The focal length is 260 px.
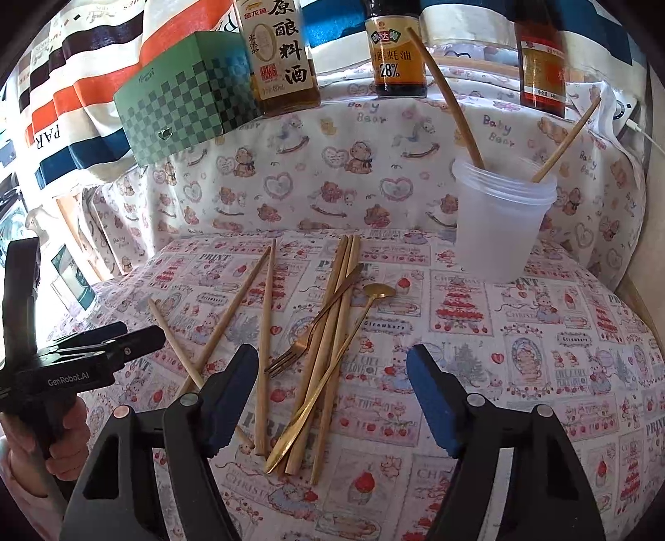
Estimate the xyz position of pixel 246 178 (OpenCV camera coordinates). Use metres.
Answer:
(-0.102, -0.111, 0.281)

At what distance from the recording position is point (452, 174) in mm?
229

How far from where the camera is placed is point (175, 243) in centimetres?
37.1

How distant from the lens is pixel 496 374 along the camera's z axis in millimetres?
141

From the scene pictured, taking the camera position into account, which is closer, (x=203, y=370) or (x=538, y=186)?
(x=538, y=186)

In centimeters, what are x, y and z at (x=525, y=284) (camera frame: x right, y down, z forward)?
(18.6, 1.1, 19.5)

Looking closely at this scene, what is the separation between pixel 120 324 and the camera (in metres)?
0.199

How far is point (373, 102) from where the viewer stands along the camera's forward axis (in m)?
0.206

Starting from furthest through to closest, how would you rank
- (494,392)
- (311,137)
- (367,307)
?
(311,137) → (367,307) → (494,392)

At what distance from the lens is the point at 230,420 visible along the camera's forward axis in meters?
0.073

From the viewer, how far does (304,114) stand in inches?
8.85

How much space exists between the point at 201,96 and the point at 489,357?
0.355 metres

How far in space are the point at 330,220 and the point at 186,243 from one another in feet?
0.783

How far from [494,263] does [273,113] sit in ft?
0.889

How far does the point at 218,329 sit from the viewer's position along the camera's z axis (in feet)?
0.688

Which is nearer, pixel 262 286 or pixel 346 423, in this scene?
pixel 346 423

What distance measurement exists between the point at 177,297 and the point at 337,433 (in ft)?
0.769

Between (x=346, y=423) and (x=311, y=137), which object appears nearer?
(x=346, y=423)

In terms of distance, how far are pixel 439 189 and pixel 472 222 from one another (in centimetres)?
7.2

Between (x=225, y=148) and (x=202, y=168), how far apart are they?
48 mm

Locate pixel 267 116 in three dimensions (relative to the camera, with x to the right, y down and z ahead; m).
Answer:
(-0.072, -0.173, 0.244)

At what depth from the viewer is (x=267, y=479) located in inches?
4.40

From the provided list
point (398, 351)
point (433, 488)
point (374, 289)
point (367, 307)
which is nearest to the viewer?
point (433, 488)
